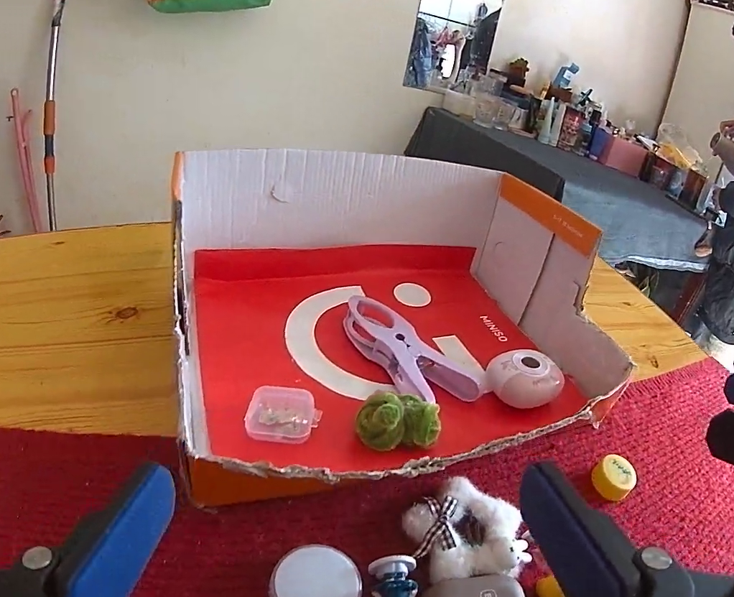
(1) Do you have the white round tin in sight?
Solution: Yes.
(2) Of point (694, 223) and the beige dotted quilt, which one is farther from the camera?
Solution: I'd need a view that shows the beige dotted quilt, and this one doesn't.
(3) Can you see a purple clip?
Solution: Yes.
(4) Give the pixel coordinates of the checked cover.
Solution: No checked cover in view, so I can't say.
